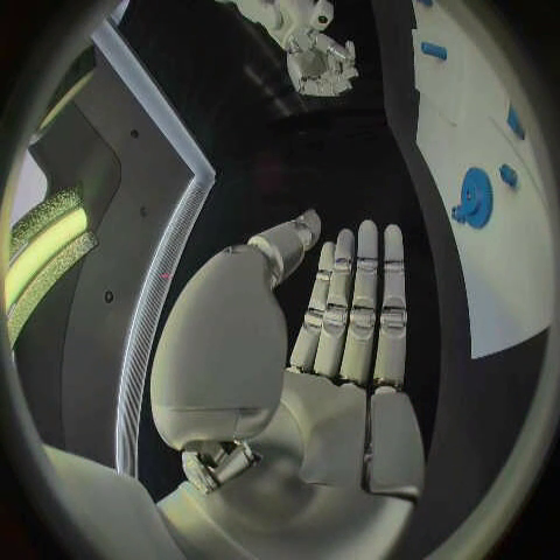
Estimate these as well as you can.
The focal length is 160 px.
How far is the surface at (194, 235) away from the surface at (280, 190)?
1: 0.899 m 2: 1.414 m 3: 2.225 m

1: 0.899 m

How do the surface at (177, 254) and the surface at (147, 198) compare, which is closer to the camera?
1: the surface at (177, 254) 2: the surface at (147, 198)

2: the surface at (147, 198)

Find the distance between the surface at (180, 131) and the surface at (177, 254).
1: 3.668 m 2: 0.469 m 3: 1.848 m 4: 0.932 m

4: 0.932 m

Depth reading at the surface at (280, 190)?
1: 1.037 m 2: 2.730 m 3: 4.429 m 4: 1.682 m

1: 1.037 m

please estimate depth for the surface at (256, 194)
1: 3.999 m 2: 1.134 m 3: 2.129 m

2: 1.134 m

